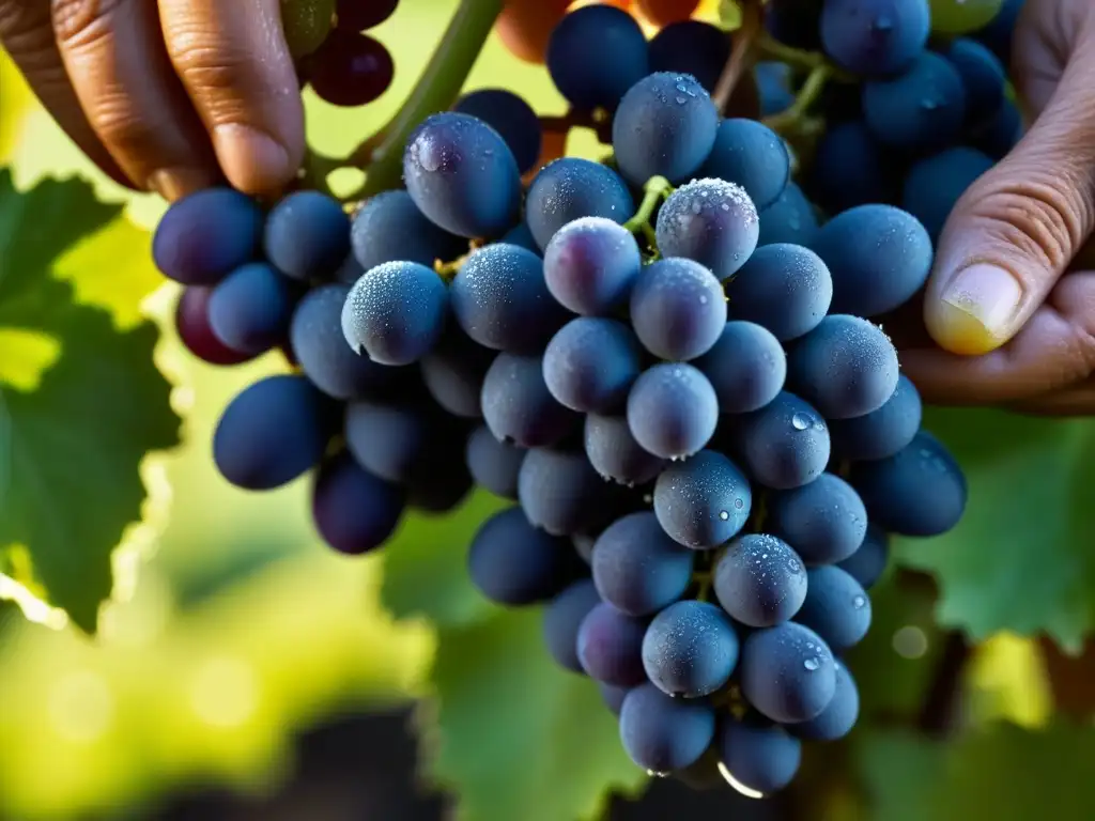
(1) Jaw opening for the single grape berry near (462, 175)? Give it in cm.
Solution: 1.9 cm
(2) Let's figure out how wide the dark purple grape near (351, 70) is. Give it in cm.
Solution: 1.7 cm
